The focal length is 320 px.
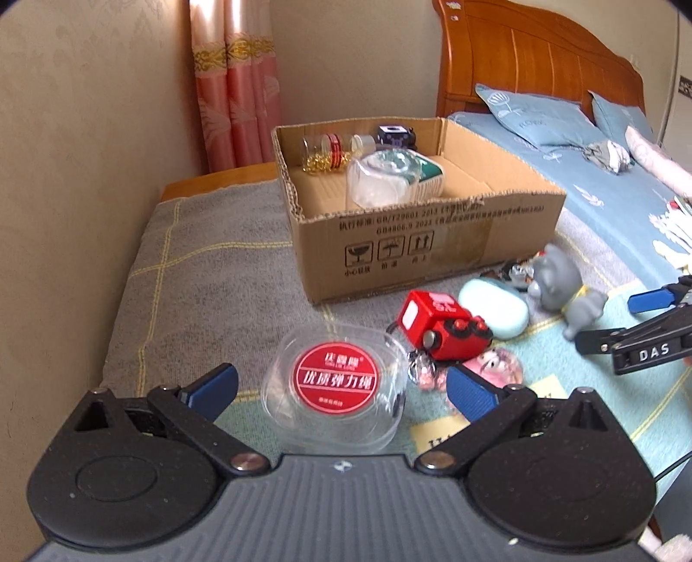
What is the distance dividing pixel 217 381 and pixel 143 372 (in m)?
0.130

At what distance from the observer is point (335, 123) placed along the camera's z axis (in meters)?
0.378

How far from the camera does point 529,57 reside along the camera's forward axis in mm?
1004

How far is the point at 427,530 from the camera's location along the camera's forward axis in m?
0.041

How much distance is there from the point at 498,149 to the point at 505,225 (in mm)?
140

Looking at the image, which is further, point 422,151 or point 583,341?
point 422,151

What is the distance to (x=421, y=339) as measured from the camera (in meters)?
0.198

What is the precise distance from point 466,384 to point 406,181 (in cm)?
20.5

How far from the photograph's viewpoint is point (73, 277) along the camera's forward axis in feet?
0.632

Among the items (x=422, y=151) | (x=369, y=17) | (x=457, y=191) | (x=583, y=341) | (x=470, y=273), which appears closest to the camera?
(x=583, y=341)

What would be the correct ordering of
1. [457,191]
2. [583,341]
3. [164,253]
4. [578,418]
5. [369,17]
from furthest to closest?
[369,17] → [457,191] → [164,253] → [583,341] → [578,418]

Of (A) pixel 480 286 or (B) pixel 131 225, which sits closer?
(A) pixel 480 286

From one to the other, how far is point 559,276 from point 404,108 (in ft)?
4.450

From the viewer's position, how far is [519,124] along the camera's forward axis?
3.129ft

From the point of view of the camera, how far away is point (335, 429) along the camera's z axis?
0.139 metres

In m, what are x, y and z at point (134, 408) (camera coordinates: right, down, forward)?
(-0.065, 0.037, 0.080)

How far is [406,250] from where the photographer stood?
0.751 feet

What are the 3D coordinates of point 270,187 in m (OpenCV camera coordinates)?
(-0.088, -0.128, 0.378)

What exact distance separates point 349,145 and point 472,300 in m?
0.268

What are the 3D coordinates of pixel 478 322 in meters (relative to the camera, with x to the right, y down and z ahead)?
(0.087, 0.020, 0.194)

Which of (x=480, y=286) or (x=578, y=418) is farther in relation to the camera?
(x=480, y=286)

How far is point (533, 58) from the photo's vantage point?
3.299ft

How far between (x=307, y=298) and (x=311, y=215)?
0.097 metres
